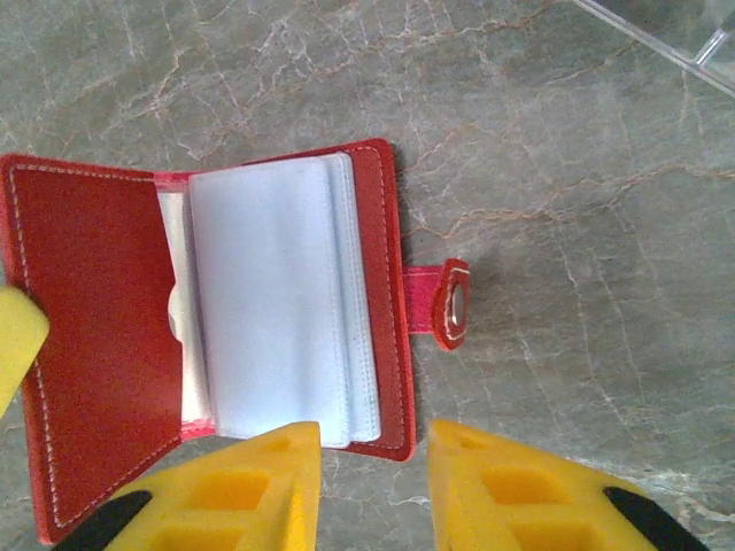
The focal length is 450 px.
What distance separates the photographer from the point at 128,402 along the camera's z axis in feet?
0.451

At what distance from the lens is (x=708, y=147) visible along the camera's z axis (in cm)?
11.1

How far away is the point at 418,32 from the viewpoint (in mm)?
136

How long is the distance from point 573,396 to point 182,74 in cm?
18.1

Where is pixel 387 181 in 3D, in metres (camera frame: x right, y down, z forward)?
(0.005, -0.028, 0.140)

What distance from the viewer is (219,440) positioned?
187 mm

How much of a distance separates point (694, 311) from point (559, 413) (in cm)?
4.5

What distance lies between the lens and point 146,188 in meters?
0.145

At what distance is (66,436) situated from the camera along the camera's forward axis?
120 millimetres

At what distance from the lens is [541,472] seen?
0.228ft

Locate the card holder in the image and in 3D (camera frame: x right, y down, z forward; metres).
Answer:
[276,299], at (-0.032, 0.009, 0.150)

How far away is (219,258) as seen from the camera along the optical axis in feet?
0.508

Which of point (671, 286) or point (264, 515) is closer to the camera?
point (264, 515)

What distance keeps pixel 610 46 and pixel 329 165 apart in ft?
0.275

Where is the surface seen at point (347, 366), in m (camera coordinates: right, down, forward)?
(-0.008, 0.031, 0.146)

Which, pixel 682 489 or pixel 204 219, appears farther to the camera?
pixel 204 219

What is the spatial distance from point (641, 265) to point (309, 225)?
0.096m

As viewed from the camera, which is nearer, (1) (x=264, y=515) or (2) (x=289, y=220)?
(1) (x=264, y=515)
